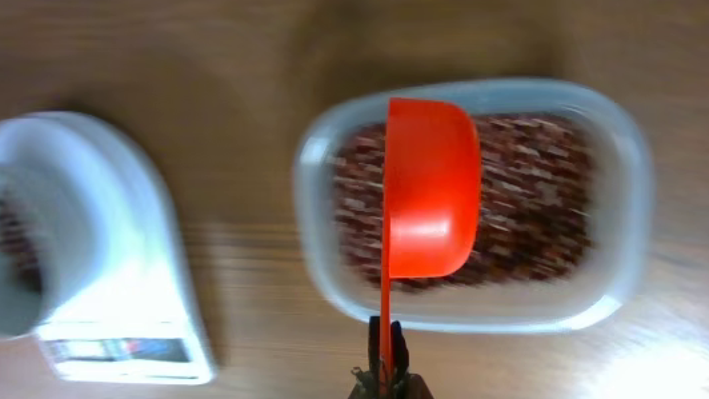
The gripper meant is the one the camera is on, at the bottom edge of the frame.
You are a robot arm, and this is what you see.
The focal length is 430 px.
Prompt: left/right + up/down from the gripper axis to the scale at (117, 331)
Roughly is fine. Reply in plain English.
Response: The alignment correction needed for the scale at (117, 331) in the tool frame is 0.23 meters to the left and 0.14 meters down.

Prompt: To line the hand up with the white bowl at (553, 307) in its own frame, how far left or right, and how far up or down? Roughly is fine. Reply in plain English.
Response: To center the white bowl at (553, 307) on the tool axis, the gripper moves 0.08 meters to the right and 0.05 meters down.

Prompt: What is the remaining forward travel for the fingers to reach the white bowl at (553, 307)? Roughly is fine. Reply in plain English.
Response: 0.11 meters in the pointing direction.

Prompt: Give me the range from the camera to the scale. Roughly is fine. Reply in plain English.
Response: Approximately 0.35 meters.

